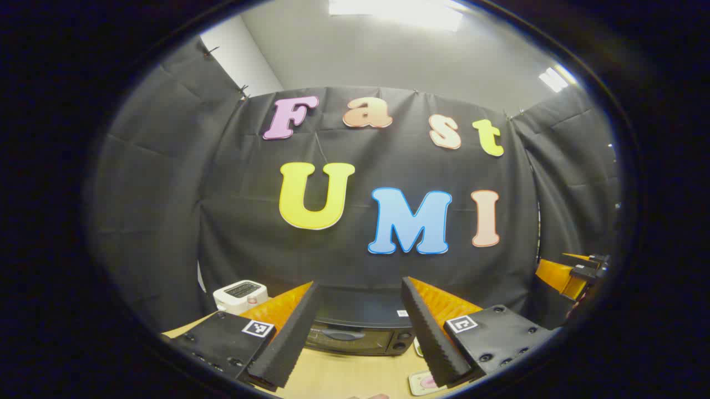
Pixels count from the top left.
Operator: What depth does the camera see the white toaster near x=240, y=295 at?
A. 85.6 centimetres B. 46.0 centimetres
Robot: B
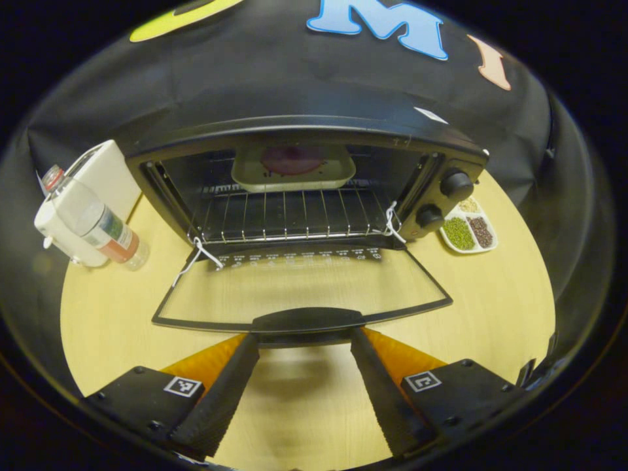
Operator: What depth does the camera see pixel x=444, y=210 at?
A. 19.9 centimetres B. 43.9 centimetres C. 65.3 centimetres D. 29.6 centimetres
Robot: A
